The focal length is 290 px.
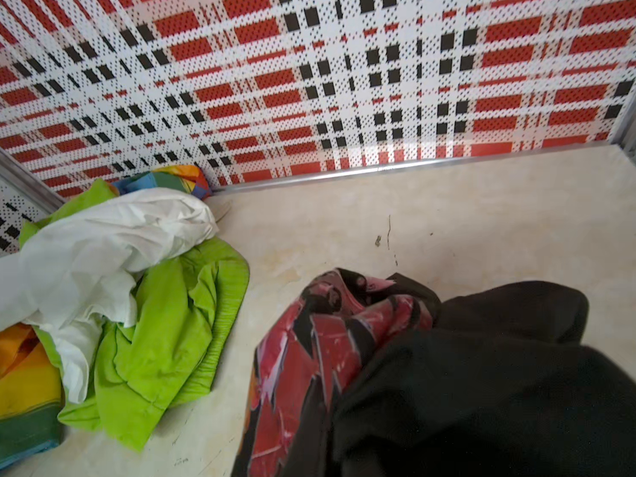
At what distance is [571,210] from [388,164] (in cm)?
29.9

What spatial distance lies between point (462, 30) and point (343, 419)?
1.606 ft

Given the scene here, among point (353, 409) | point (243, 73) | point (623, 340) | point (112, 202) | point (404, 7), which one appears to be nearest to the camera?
point (353, 409)

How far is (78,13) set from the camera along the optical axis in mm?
442

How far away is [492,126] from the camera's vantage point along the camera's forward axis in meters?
0.474

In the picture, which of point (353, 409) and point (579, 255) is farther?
point (579, 255)

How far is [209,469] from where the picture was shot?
31.5 centimetres

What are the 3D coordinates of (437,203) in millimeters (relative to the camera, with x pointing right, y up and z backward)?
(191, 51, -442)

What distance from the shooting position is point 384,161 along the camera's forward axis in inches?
22.40

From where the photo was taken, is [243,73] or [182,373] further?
[243,73]

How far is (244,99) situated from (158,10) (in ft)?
0.509

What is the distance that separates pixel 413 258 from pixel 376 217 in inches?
3.78

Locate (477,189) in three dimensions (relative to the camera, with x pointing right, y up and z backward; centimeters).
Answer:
(25.4, 7.2, -43.7)

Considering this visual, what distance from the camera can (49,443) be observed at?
1.222 feet

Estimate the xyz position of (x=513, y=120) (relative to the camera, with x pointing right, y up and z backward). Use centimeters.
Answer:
(33.0, 18.7, -46.0)

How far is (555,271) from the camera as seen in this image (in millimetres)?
331

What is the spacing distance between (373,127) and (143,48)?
395 millimetres

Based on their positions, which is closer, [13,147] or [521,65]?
[521,65]

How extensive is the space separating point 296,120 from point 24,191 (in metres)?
0.661

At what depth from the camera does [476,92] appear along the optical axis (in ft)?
1.463

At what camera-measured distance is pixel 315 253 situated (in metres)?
0.450

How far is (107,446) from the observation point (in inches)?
14.29

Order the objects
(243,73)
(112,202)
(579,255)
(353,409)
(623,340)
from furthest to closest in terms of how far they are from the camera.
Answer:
(243,73) → (112,202) → (579,255) → (623,340) → (353,409)
